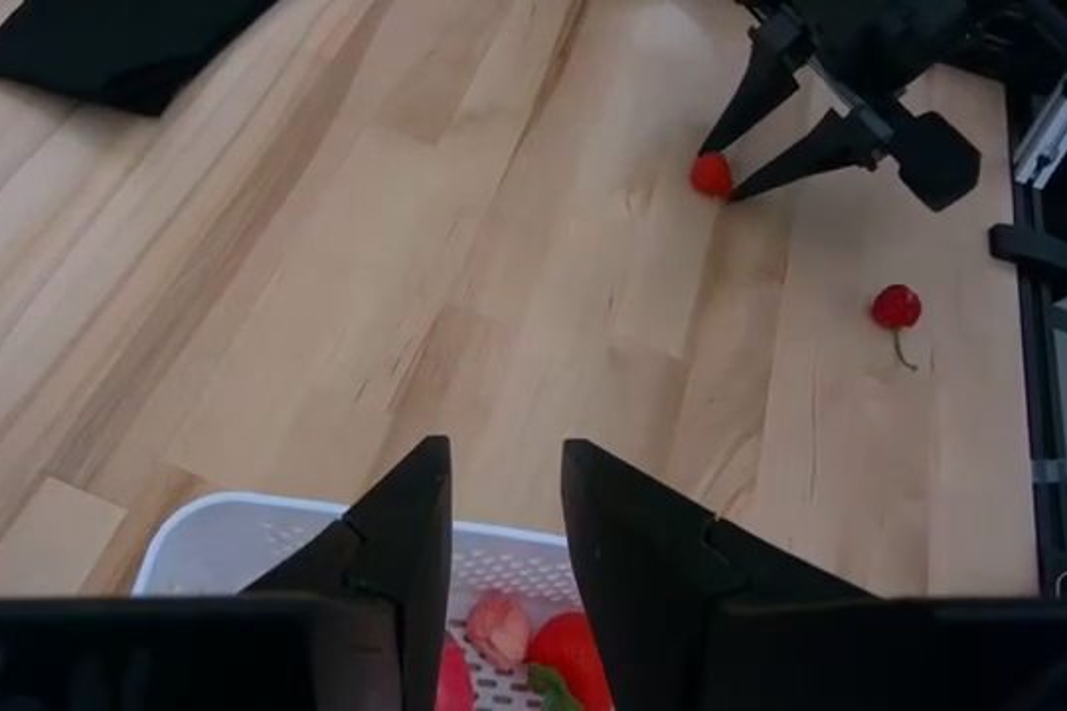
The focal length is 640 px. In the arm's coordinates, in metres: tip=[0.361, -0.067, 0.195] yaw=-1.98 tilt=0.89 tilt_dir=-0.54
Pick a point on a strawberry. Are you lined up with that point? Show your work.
Strawberry: pixel (566, 664)
Spot straight below the gripper: (402, 634)
Error right in the image ≈ 0.061 m
Error up in the image ≈ -0.014 m
Image right, in the arm's axes = (cos(yaw), sin(yaw)) = (cos(-1.98), sin(-1.98)) = (-0.398, -0.917)
Image up, in the arm's axes = (-sin(yaw), cos(yaw)) = (0.917, -0.398)
Move = error right × image right + error up × image up = 0.061 × (-0.398, -0.917) + (-0.014) × (0.917, -0.398) = (-0.037, -0.050) m
New position = tip + move = (0.361, -0.067) + (-0.037, -0.050) = (0.324, -0.117) m
Length of the move = √((-0.037)² + (-0.050)²) = 0.062 m
Lined up (within 0.02 m)? 0.062 ≥ 0.02, so no
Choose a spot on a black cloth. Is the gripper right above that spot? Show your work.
Black cloth: pixel (113, 52)
Spot straight below the gripper: (402, 634)
Error right in the image ≈ -0.192 m
Error up in the image ≈ 0.321 m
Image right, in the arm's axes = (cos(yaw), sin(yaw)) = (cos(-1.98), sin(-1.98)) = (-0.398, -0.917)
Image up, in the arm's axes = (-sin(yaw), cos(yaw)) = (0.917, -0.398)
Move = error right × image right + error up × image up = -0.192 × (-0.398, -0.917) + 0.321 × (0.917, -0.398) = (0.371, 0.048) m
New position = tip + move = (0.361, -0.067) + (0.371, 0.048) = (0.732, -0.019) m
Length of the move = √(0.371² + 0.048²) = 0.374 m
Lined up (within 0.02 m)? 0.374 ≥ 0.02, so no
